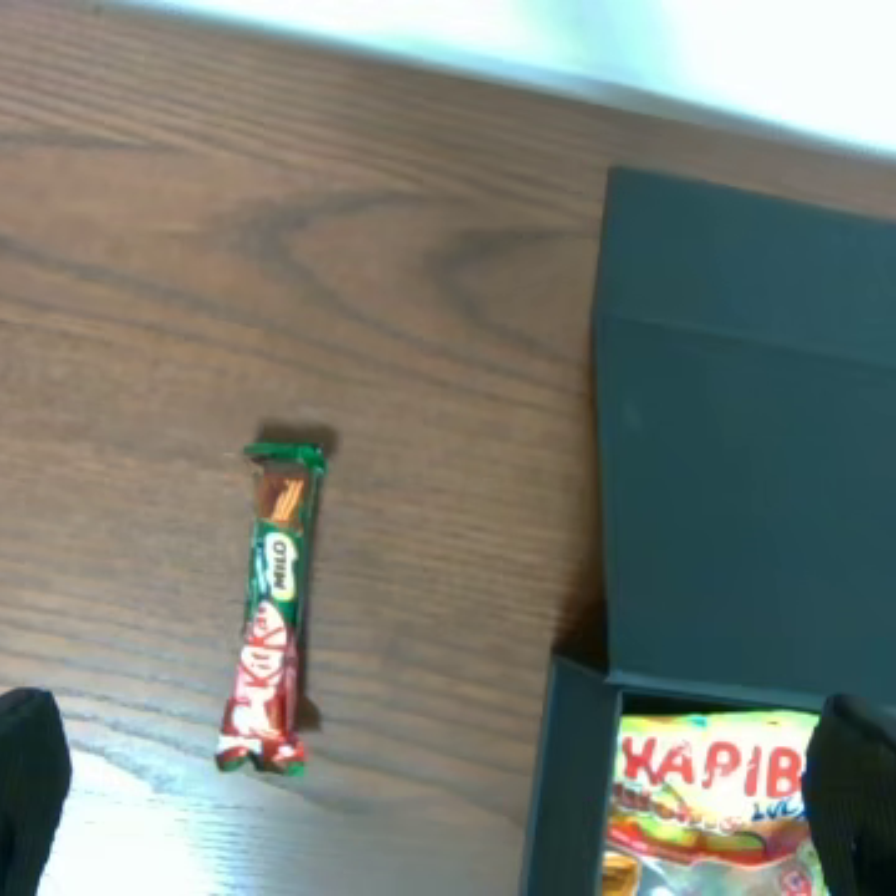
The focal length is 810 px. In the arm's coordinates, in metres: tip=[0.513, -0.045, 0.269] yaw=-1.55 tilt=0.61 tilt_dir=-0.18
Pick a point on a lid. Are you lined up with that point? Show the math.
Lid: at (817, 568)
Where the gripper would land, going straight down: (338, 606)
Gap right in the picture ≈ 0.196 m
Gap up in the picture ≈ 0.019 m
Picture right, in the arm's axes = (cos(yaw), sin(yaw)) = (cos(-1.55), sin(-1.55)) = (0.021, -1.000)
Picture up, in the arm's axes = (-sin(yaw), cos(yaw)) = (1.000, 0.021)
Move = gap right × picture right + gap up × picture up = 0.196 × (0.021, -1.000) + 0.019 × (1.000, 0.021) = (0.023, -0.196) m
New position = tip + move = (0.513, -0.045) + (0.023, -0.196) = (0.536, -0.241) m
Distance to move = √(0.023² + (-0.196)²) = 0.197 m
Lined up (within 0.02 m)? 0.197 ≥ 0.02, so no
